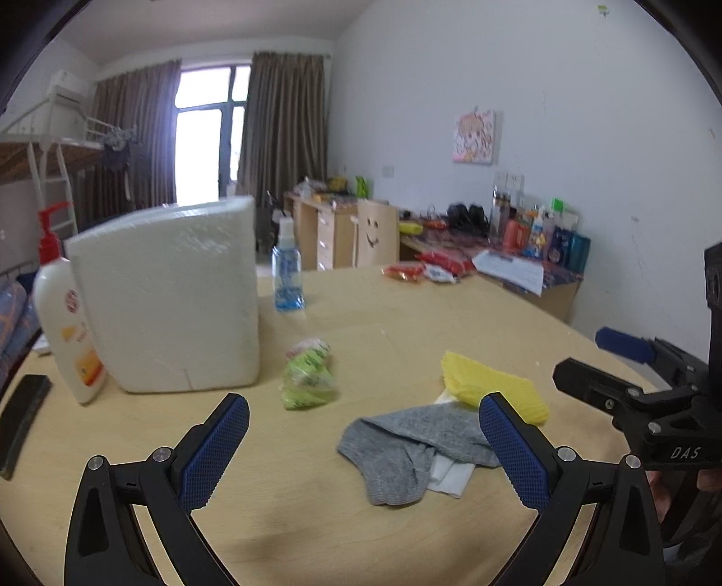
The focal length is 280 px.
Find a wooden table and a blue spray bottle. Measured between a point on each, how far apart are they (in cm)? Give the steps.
Wooden table: at (361, 532), depth ≈ 13.4 cm
Blue spray bottle: at (287, 271), depth ≈ 36.4 cm
Gap in the image plane ≈ 21.9 cm
Depth gap = 36.4 - 13.4 = 23.0 cm
Straight-line distance = √(gap in the image plane² + depth gap²) = √(21.9² + 23.0²) = 31.8 cm
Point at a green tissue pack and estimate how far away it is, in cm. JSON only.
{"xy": [309, 374], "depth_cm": 22.2}
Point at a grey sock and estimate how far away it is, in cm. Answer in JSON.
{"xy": [406, 446], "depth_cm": 18.1}
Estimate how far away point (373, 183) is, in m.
2.22
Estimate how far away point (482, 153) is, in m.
1.15
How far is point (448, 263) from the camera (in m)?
0.58
